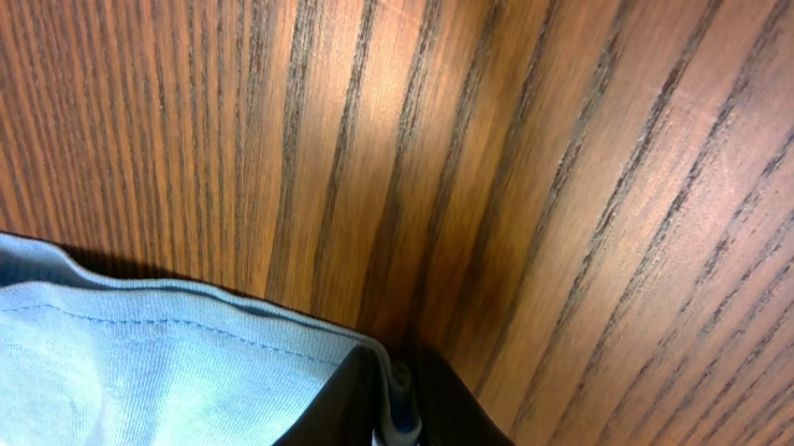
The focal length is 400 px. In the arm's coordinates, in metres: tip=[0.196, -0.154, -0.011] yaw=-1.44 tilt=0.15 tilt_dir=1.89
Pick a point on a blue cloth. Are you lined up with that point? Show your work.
Blue cloth: at (147, 361)
Spot straight below the gripper: (392, 368)
Gap right in the image: about -0.062 m
Gap up in the image: about -0.003 m
Image right, in the arm's axes = (cos(yaw), sin(yaw)) = (cos(-1.44), sin(-1.44)) = (0.130, -0.991)
Image up, in the arm's axes = (-sin(yaw), cos(yaw)) = (0.991, 0.130)
Move = gap right * image right + gap up * image up = -0.062 * (0.130, -0.991) + (-0.003) * (0.991, 0.130) = (-0.011, 0.061) m
New position = tip + move = (0.196, -0.154) + (-0.011, 0.061) = (0.185, -0.093) m
Length of the move = sqrt((-0.011)^2 + 0.061^2) = 0.062 m
Lined up (within 0.02 m)? 0.062 >= 0.02, so no
